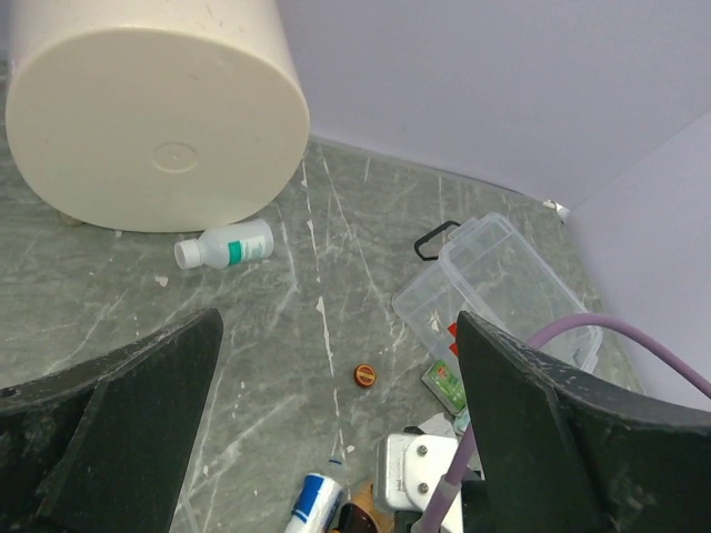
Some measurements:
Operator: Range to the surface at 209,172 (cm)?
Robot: 39.7 cm
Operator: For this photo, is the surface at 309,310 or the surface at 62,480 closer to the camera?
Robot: the surface at 62,480
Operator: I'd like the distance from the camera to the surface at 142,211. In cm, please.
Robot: 42.0 cm
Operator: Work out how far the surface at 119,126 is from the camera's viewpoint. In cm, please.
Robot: 32.3 cm
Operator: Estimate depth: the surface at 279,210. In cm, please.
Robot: 56.9 cm
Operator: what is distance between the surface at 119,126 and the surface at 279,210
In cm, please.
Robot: 26.0 cm
